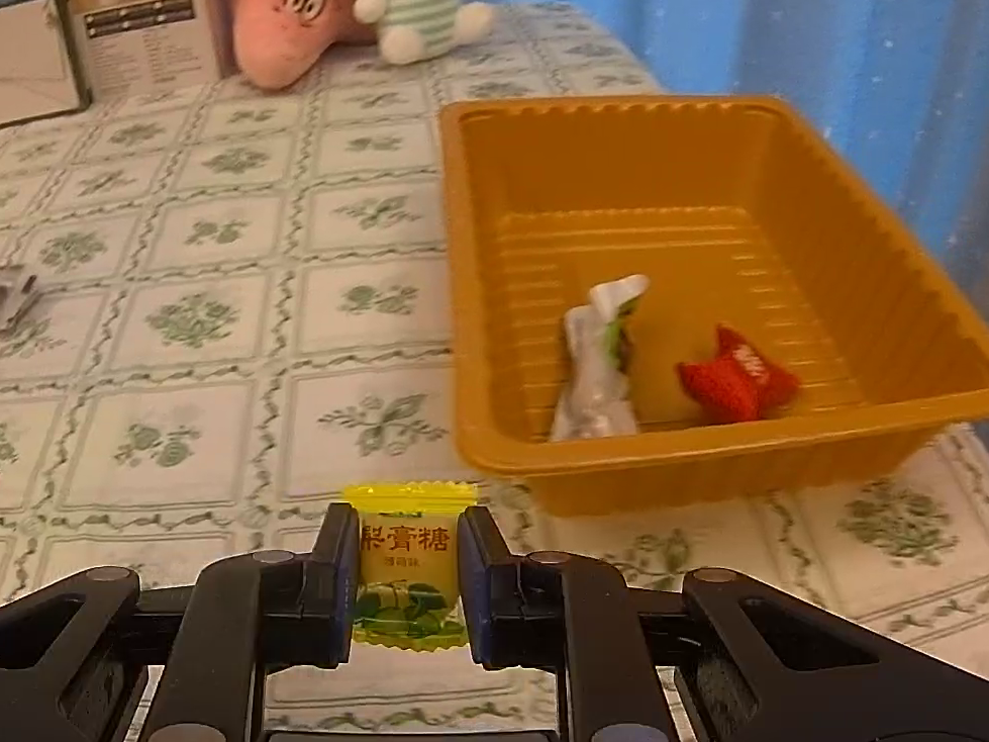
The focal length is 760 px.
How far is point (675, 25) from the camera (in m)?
0.849
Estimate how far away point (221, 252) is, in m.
0.444
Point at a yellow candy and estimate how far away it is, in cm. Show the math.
Position in the image: (407, 560)
Endpoints: (410, 482), (410, 650)
Size in pixels = 650 - 482 = 168 px
Physical size ≈ 3.2 cm
Distance from the camera = focal length * physical size / size in pixels = 760 * 3.2 / 168 = 14.5 cm
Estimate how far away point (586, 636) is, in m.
0.075
